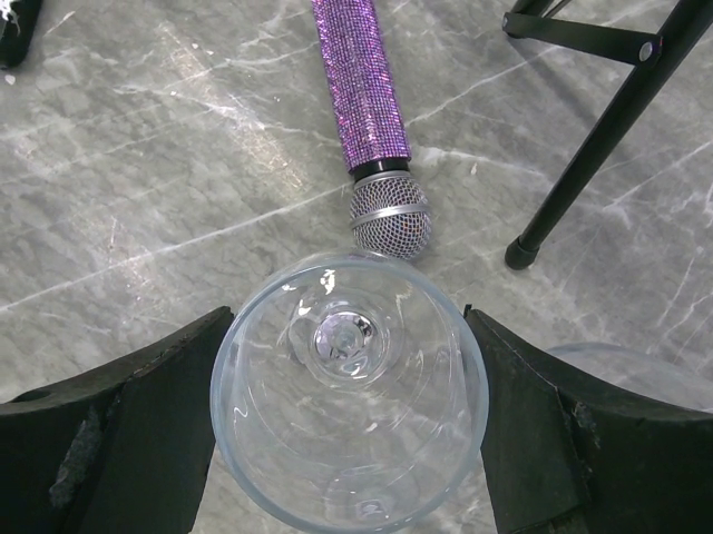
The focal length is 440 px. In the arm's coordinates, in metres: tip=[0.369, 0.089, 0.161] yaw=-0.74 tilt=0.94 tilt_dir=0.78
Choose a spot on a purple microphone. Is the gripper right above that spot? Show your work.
Purple microphone: at (390, 205)
Where the gripper would land: (343, 305)
Error right in the image ≈ 0.025 m
Error up in the image ≈ 0.058 m
Image right, in the arm's axes = (cos(yaw), sin(yaw)) = (cos(-0.74), sin(-0.74)) = (0.738, -0.674)
Image up, in the arm's axes = (-sin(yaw), cos(yaw)) = (0.674, 0.738)
Move = error right × image right + error up × image up = 0.025 × (0.738, -0.674) + 0.058 × (0.674, 0.738) = (0.058, 0.026) m
New position = tip + move = (0.369, 0.089) + (0.058, 0.026) = (0.427, 0.115) m
Distance to move = √(0.058² + 0.026²) = 0.064 m
Lined up (within 0.02 m)? 0.064 ≥ 0.02, so no
